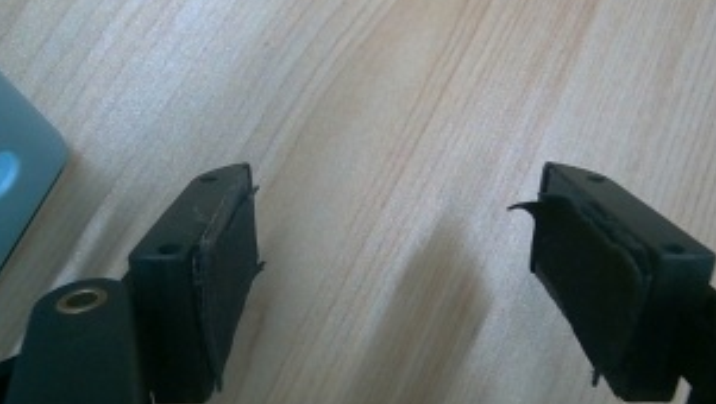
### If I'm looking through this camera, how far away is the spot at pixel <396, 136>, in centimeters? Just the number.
12.6

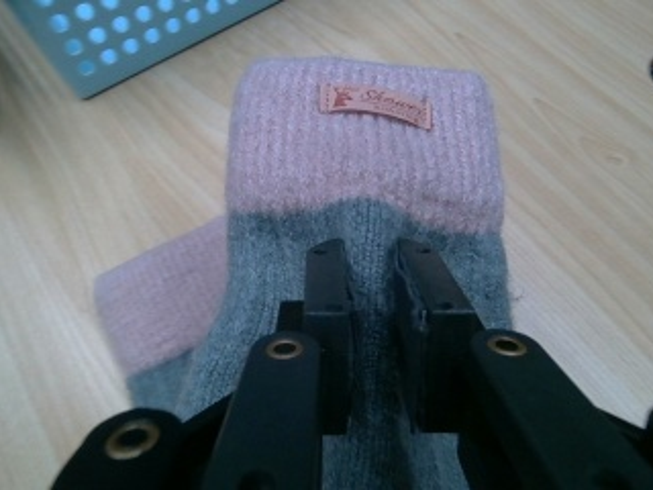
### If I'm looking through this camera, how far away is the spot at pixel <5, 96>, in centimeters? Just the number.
28.8

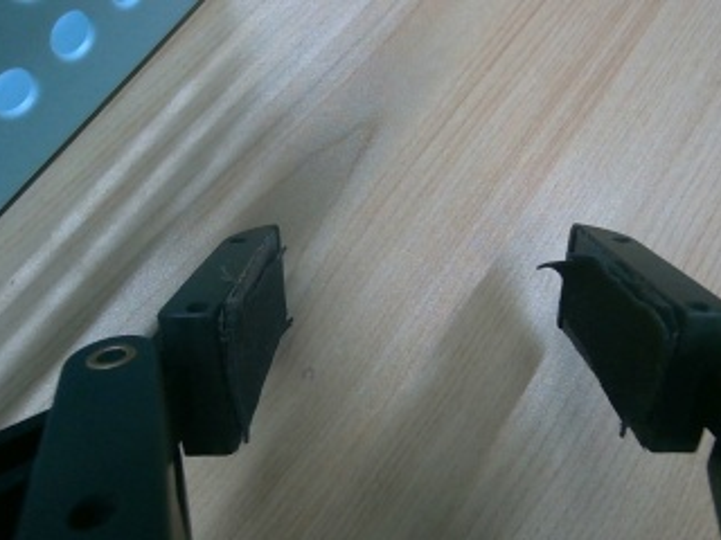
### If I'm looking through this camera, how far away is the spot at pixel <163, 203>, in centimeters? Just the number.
11.2

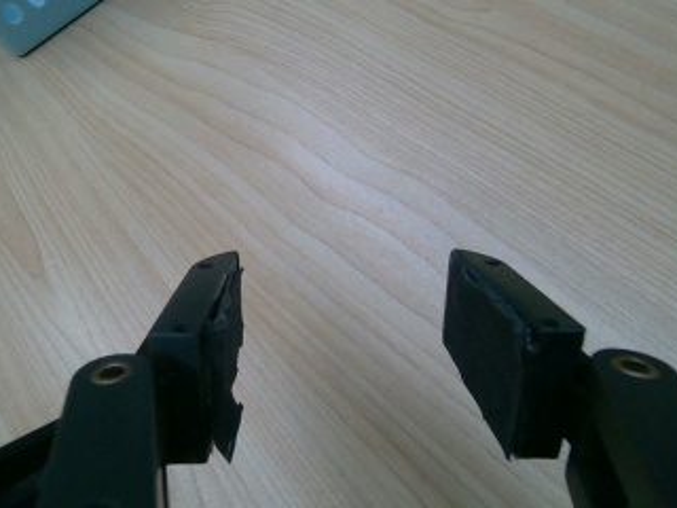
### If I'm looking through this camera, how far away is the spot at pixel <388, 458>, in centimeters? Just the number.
14.5

